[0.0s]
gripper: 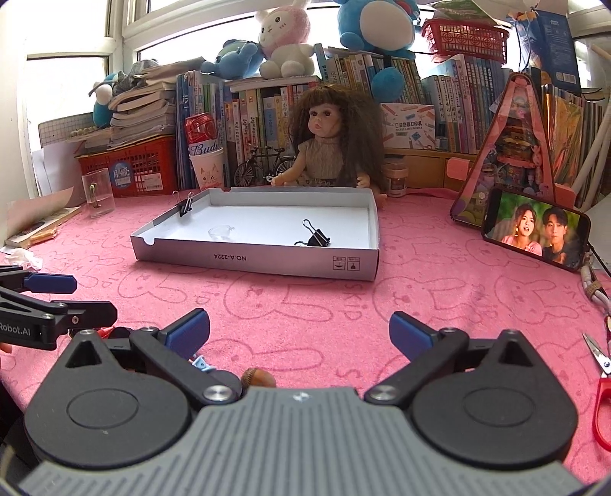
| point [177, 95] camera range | 576 mm |
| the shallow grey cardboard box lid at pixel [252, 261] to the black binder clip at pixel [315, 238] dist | 85 mm |
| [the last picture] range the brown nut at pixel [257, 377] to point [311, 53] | 670 mm |
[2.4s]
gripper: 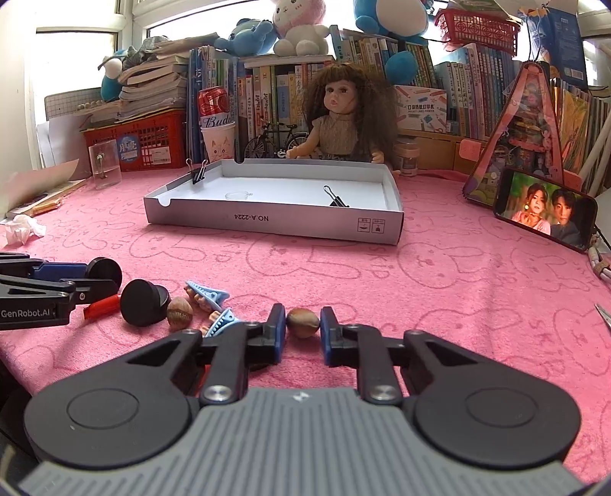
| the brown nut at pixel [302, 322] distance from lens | 154 mm |
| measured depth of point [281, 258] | 258 mm |
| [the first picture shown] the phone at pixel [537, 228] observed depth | 290 mm |
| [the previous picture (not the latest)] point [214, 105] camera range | 602 mm |
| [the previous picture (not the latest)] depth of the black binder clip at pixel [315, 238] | 340 mm |
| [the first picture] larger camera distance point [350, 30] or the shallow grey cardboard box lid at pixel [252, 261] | Point [350, 30] |
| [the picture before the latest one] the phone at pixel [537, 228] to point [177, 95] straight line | 765 mm |
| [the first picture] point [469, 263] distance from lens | 297 mm |
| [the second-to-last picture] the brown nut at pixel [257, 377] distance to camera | 160 mm |
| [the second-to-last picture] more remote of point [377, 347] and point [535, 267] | Point [535, 267] |
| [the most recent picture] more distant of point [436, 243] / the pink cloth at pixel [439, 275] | Point [436, 243] |
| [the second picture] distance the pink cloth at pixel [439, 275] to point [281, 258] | 143 mm |
